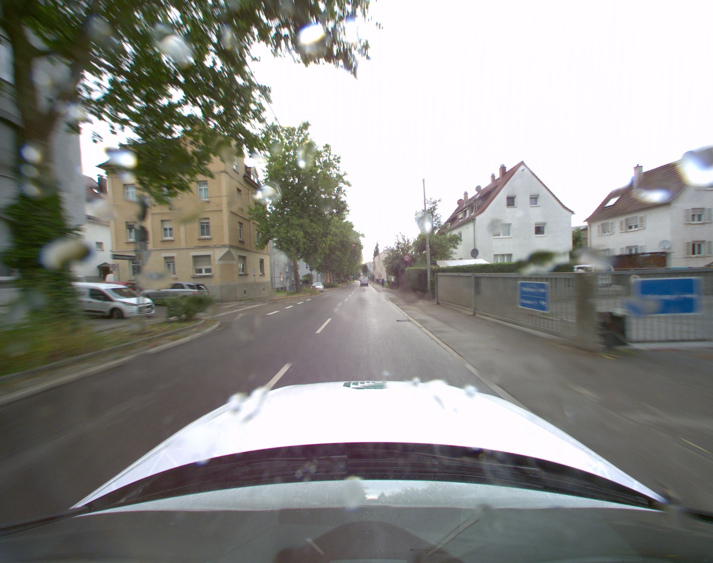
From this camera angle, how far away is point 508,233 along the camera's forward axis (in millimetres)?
25413

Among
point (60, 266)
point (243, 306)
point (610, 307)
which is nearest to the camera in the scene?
point (610, 307)

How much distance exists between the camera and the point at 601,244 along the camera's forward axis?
29.9 m

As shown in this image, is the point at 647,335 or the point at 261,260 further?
the point at 261,260

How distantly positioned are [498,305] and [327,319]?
6211mm

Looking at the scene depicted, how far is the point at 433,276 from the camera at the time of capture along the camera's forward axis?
18756 millimetres

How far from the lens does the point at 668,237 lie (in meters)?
23.3

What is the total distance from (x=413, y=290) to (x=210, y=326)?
16.6m

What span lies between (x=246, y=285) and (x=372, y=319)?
19.6m

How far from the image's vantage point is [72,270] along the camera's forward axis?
598 centimetres

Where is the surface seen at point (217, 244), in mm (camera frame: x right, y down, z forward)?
(-12670, -3055, 23509)

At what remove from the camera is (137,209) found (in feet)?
22.5

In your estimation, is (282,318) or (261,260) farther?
(261,260)

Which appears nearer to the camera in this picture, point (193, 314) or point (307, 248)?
point (193, 314)

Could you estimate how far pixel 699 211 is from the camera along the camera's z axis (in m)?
23.0

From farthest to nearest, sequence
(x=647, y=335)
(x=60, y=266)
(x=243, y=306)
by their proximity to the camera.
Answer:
(x=243, y=306) > (x=647, y=335) > (x=60, y=266)

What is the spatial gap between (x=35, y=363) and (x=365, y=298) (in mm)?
18886

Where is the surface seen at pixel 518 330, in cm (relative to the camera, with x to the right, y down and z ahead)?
(423, 133, 721)

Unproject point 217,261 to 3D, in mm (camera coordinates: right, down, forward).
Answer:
(-12670, -1622, 23541)

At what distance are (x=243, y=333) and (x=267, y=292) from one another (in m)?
25.0

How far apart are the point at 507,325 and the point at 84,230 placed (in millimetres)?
11176

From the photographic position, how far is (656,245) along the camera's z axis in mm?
24273

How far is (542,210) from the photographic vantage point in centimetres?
2507
